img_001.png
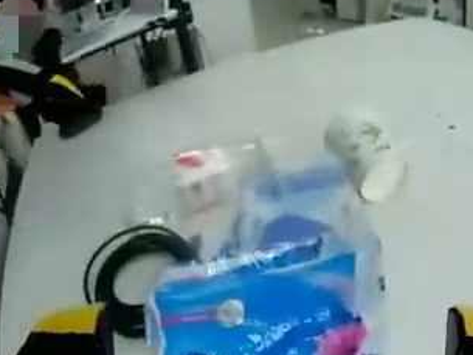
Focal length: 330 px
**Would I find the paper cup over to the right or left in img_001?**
right

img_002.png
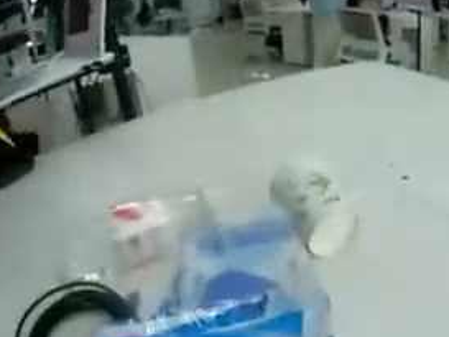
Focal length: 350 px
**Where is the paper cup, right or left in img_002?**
right

